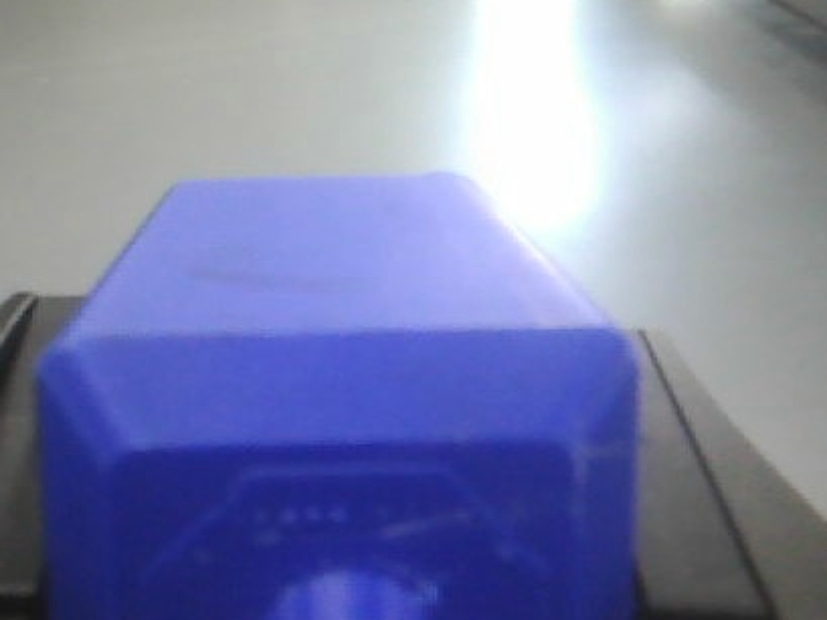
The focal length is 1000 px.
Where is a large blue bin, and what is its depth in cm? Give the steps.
Location: (336, 419)
Edge pixels: (41, 436), (633, 436)
Span in the image = 633 − 41 = 592 px
Actual span ≈ 4.4 cm
Depth = focal length × actual span / span in the image = 1000 × 4.4 / 592 = 7.4 cm
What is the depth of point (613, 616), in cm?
7.5
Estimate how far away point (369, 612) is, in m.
0.07
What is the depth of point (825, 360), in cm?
159.4
